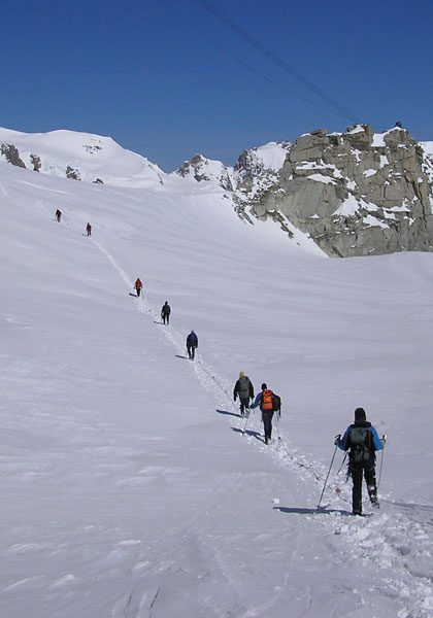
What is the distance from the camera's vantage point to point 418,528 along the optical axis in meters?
6.84

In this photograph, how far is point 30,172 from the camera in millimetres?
61500

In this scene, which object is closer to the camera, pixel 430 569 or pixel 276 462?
pixel 430 569

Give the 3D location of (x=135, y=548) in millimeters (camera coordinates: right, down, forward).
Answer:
(-823, 2437, 6738)

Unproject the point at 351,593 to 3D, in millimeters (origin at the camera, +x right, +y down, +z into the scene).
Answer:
(1076, 2280, 5301)

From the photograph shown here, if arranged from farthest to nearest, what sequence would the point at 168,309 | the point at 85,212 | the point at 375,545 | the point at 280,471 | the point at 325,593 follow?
the point at 85,212, the point at 168,309, the point at 280,471, the point at 375,545, the point at 325,593

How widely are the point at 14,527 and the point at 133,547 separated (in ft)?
4.92

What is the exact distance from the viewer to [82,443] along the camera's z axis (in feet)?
37.1

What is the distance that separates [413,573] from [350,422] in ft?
30.5

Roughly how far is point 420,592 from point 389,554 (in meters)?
0.92

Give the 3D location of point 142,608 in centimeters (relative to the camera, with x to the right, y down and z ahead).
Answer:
(-59, 239, 530)

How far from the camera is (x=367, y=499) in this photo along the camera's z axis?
8.87 m

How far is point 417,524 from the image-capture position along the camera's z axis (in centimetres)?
702

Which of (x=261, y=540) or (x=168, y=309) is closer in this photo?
(x=261, y=540)

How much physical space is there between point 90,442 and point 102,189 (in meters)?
56.9

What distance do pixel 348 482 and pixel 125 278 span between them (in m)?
25.9

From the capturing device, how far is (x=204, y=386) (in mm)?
17844

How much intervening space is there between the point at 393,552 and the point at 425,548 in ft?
0.97

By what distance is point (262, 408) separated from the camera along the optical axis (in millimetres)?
13242

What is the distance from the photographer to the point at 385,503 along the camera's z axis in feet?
28.1

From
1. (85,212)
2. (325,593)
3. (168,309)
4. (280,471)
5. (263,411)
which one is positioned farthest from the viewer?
(85,212)

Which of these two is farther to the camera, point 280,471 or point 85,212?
point 85,212

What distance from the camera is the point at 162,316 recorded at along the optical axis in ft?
85.0
